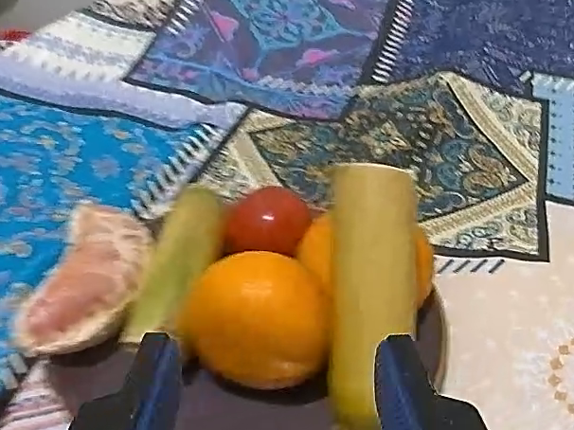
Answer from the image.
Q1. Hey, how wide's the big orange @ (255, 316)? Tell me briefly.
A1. Measured across, the big orange @ (255, 316) comes to 65mm.

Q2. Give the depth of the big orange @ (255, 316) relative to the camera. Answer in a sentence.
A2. Judging by eye, the big orange @ (255, 316) is 232mm from the camera.

